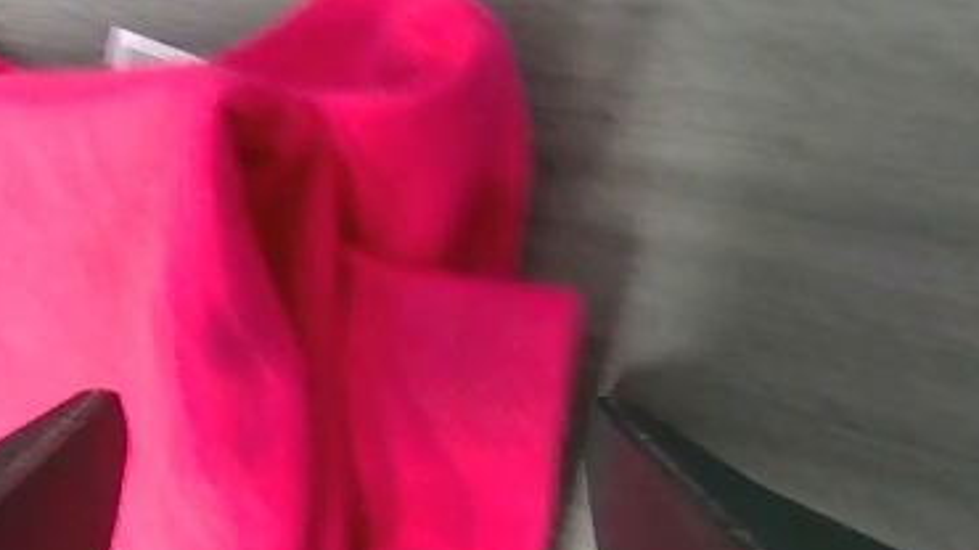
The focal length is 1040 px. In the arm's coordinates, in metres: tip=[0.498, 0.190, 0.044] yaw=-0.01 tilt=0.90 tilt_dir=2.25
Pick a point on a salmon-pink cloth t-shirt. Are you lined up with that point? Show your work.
Salmon-pink cloth t-shirt: at (255, 241)
Where the gripper would land if it went straight down: (358, 413)
Error right in the picture ~ -0.008 m
Error up in the picture ~ 0.026 m
Picture right, in the arm's axes = (cos(yaw), sin(yaw)) = (cos(-0.01), sin(-0.01)) = (1.000, -0.010)
Picture up, in the arm's axes = (-sin(yaw), cos(yaw)) = (0.010, 1.000)
Move = error right * picture right + error up * picture up = -0.008 * (1.000, -0.010) + 0.026 * (0.010, 1.000) = (-0.008, 0.026) m
New position = tip + move = (0.498, 0.190) + (-0.008, 0.026) = (0.490, 0.216) m
Distance to move = sqrt((-0.008)**2 + 0.026**2) = 0.027 m
Lined up (within 0.02 m)? 0.027 >= 0.02, so no
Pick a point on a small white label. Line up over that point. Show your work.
Small white label: at (128, 48)
Where the gripper would land if it went straight down: (358, 413)
Error right in the picture ~ -0.073 m
Error up in the picture ~ 0.051 m
Picture right, in the arm's axes = (cos(yaw), sin(yaw)) = (cos(-0.01), sin(-0.01)) = (1.000, -0.010)
Picture up, in the arm's axes = (-sin(yaw), cos(yaw)) = (0.010, 1.000)
Move = error right * picture right + error up * picture up = -0.073 * (1.000, -0.010) + 0.051 * (0.010, 1.000) = (-0.072, 0.052) m
New position = tip + move = (0.498, 0.190) + (-0.072, 0.052) = (0.426, 0.242) m
Distance to move = sqrt((-0.072)**2 + 0.052**2) = 0.089 m
Lined up to begin with (within 0.02 m)? 0.089 >= 0.02, so no
